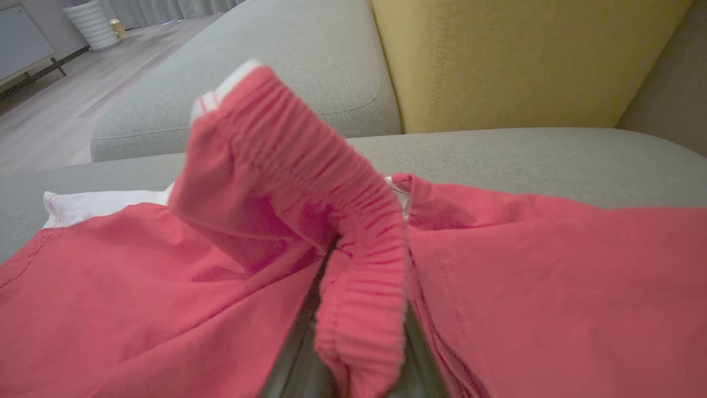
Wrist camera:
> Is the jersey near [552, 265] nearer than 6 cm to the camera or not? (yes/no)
no
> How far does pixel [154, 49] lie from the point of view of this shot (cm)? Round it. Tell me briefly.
The z-distance from the camera to pixel [154, 49] is 218 cm.
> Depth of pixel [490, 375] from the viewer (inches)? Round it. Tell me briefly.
Relative to the camera, pixel [490, 375] sits at a depth of 4 in.
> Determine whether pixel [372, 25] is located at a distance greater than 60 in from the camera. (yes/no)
no
